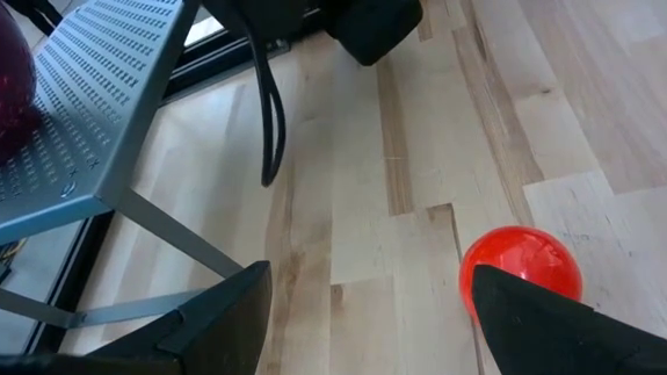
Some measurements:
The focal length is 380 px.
Question: In a left-to-right mirrored copy of this picture, which half holds the red ball seen at (516, 249): right or left?
Answer: Left.

Question: In the camera image, if the gripper moves a little to the right, is it moving toward or away from the red ball seen at (516, 249)?
Answer: Toward.

